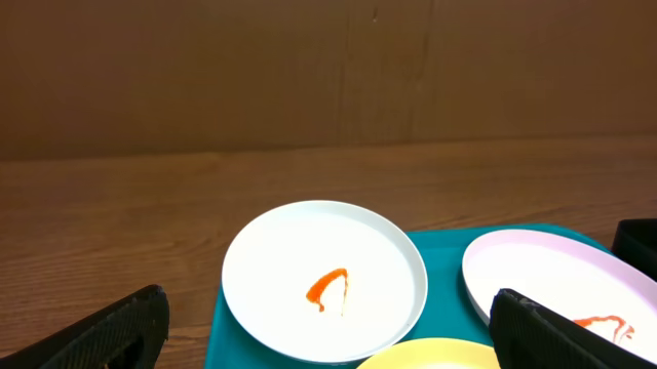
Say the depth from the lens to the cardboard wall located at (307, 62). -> 21.7 inches.
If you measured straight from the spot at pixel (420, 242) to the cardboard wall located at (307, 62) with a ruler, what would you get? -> 13.7 inches.
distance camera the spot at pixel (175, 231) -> 15.6 inches.
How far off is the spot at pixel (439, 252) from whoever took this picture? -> 14.7 inches.
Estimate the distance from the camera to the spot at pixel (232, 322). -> 10.9 inches.
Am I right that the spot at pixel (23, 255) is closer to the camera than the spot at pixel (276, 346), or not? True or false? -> False.
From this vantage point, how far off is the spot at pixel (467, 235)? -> 15.4 inches.
